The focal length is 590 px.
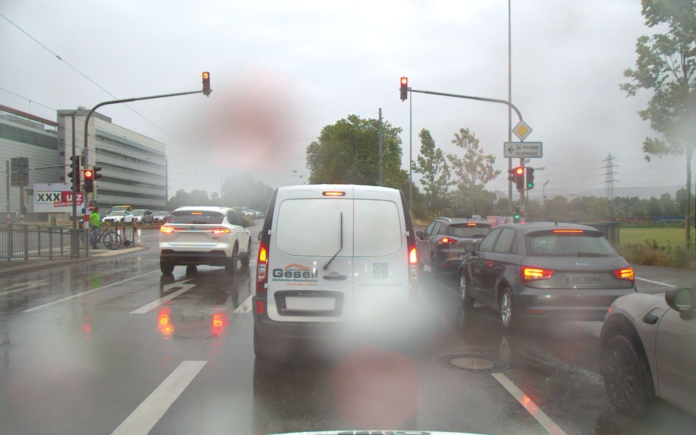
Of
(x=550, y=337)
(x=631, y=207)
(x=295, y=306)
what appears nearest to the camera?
(x=295, y=306)

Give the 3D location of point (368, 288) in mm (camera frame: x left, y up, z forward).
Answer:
(-149, -696, 5783)

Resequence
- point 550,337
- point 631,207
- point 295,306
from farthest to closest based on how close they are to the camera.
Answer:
1. point 631,207
2. point 550,337
3. point 295,306

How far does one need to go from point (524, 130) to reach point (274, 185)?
19314 mm

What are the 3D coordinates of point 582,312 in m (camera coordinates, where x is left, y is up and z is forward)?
(-2.83, -1.16, 7.23)

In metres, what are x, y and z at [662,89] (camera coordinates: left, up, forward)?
(-9.04, 3.47, 17.14)

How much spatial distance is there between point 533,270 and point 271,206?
11.9ft

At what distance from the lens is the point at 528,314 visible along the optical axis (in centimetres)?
741

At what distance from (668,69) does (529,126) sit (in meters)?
7.02

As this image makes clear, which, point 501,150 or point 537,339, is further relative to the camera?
point 501,150

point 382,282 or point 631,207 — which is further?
point 631,207

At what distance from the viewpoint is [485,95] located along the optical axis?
76.4 ft

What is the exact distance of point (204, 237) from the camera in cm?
1409

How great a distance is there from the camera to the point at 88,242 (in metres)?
19.9

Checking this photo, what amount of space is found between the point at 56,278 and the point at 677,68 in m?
19.1

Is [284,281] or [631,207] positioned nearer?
[284,281]

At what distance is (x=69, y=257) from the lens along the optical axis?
63.3 feet

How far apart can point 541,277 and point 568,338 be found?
2.54ft

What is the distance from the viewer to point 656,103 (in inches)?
708

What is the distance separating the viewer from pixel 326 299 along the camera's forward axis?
567 cm

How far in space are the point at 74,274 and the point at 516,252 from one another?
1609 cm

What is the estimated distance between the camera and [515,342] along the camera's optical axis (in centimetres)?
724

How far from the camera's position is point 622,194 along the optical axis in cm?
2219
